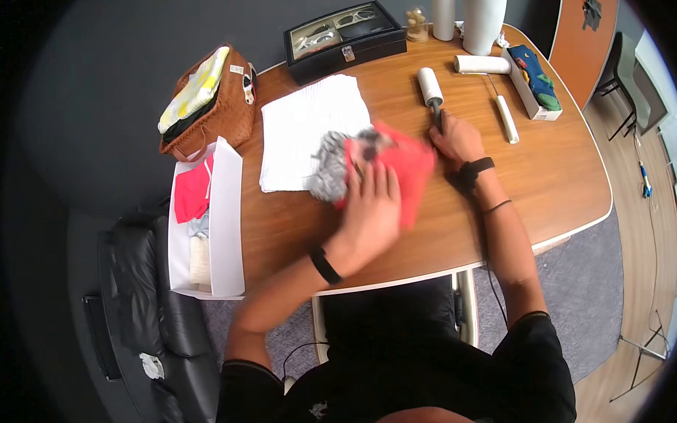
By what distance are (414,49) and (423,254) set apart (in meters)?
0.57

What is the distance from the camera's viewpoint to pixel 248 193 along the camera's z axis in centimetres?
58.0

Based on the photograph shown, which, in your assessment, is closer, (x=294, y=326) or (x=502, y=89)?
(x=502, y=89)

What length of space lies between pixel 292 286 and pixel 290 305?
38mm

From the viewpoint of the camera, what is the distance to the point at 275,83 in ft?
2.16

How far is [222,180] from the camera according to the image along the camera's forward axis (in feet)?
1.68

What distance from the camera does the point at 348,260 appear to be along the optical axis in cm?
32.9

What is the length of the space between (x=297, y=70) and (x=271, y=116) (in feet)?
0.50

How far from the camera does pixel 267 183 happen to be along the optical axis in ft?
1.65

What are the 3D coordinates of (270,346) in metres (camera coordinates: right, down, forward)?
(-0.461, 0.892, 1.270)

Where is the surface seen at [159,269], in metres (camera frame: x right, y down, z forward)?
(-1.305, 0.409, 1.230)

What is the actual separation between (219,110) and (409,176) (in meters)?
0.47

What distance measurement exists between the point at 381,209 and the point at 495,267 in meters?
0.24

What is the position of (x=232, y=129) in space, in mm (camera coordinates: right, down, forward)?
(-302, -230, 561)

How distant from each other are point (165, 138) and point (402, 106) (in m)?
0.64

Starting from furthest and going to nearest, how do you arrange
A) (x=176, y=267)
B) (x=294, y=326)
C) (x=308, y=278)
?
(x=294, y=326) > (x=176, y=267) > (x=308, y=278)

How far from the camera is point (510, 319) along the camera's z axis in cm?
26.1

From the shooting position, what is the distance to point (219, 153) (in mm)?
503

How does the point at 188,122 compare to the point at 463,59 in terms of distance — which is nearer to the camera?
the point at 463,59

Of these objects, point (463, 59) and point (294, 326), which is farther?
point (294, 326)

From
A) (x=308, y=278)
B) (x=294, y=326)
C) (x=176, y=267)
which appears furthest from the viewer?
(x=294, y=326)

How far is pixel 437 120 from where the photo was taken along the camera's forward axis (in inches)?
16.94

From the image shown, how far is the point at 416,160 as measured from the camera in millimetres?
392
